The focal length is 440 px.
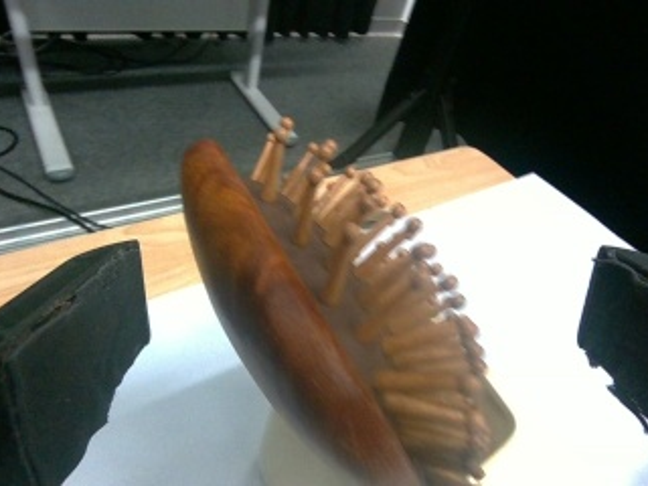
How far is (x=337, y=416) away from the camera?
0.061m

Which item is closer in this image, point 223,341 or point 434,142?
point 223,341

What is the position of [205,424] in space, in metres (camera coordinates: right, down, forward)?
(-0.070, 0.108, 0.259)

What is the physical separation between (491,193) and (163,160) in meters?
1.115

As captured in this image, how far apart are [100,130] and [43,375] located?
154.8cm

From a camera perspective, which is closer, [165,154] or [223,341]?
[223,341]

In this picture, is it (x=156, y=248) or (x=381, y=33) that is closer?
(x=156, y=248)

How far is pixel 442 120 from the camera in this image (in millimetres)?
1452

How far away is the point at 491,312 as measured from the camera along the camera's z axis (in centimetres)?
37.5

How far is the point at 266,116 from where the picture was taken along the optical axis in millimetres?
1593

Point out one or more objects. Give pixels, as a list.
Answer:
- wooden hairbrush (329, 312)

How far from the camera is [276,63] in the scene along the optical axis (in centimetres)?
198.7

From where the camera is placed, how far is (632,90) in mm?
938

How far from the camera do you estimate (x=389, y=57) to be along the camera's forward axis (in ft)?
7.606

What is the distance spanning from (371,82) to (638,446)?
6.465 feet

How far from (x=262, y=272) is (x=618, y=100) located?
1.163m

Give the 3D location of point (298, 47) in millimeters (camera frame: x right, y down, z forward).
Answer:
(-126, -963, 2164)

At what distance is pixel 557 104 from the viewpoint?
1111 mm
